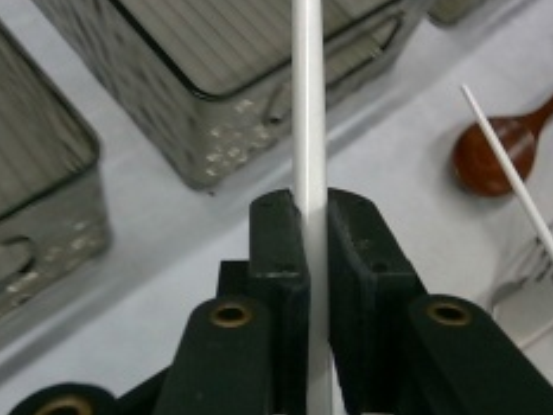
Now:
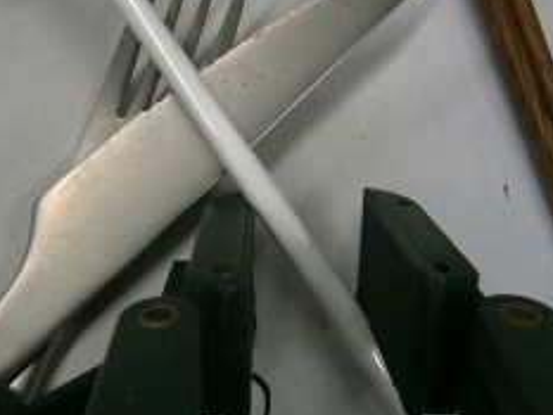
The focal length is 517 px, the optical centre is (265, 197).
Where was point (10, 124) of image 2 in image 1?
[463, 272]
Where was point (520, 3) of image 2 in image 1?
out of view
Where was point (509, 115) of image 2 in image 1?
out of view
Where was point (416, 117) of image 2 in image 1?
out of view
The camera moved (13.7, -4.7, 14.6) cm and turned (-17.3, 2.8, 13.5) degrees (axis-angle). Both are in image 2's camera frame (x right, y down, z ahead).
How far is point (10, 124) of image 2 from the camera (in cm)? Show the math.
In image 1: (463, 272)
Lens distortion: small
With the camera's turn undone = (463, 272) rotated by (17.3, -2.8, -13.5) degrees = (431, 71)
Disparity in x = 431 - 10 = 421 px
Pixels from centre = 431 - 265 = 166 px
Depth = (focal length * move right - pixels from centre * move ahead) / disparity = (517 * 13.7 - 166 * 14.6) / 421 = (7082.9 - 2423.6) / 421 = 4659.3 / 421 = 11.1 cm
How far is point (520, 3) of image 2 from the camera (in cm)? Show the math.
In image 1: out of view, so can't triangulate
Depth by eye ≈ 12.3 cm
